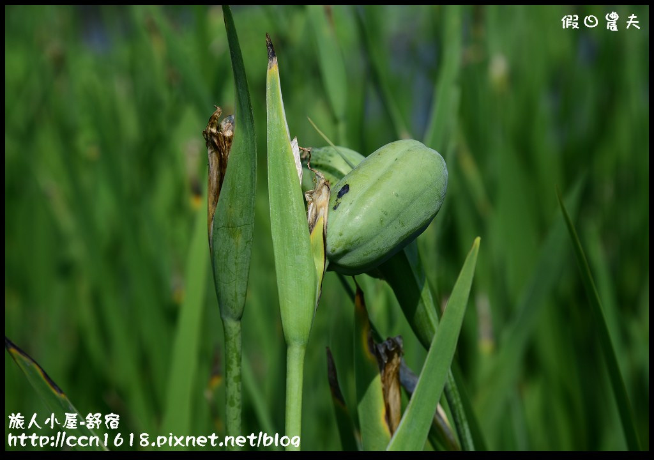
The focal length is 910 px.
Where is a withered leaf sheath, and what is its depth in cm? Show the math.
Pixel: (216, 159)
Edges: (210, 246), (220, 109)
Apparent size = sqrt((220 - 210)^2 + (246 - 109)^2) = 137 px
Actual size ≈ 4.9 cm
Distance = focal length * actual size / apparent size = 910 * 4.9 / 137 = 32.5 cm
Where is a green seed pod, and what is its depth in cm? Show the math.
Pixel: (383, 206)
Edges: (329, 268), (432, 149)
Apparent size = sqrt((432 - 329)^2 + (268 - 149)^2) = 157 px
Actual size ≈ 5.5 cm
Distance = focal length * actual size / apparent size = 910 * 5.5 / 157 = 31.9 cm
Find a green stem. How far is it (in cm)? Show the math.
Pixel: (233, 377)
Edges: (230, 318), (233, 449)
Apparent size = sqrt((233 - 230)^2 + (449 - 318)^2) = 131 px
Actual size ≈ 4.6 cm
Distance = focal length * actual size / apparent size = 910 * 4.6 / 131 = 32.0 cm
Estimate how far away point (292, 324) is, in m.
0.31
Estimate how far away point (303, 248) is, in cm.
31.4
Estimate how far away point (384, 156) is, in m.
0.32
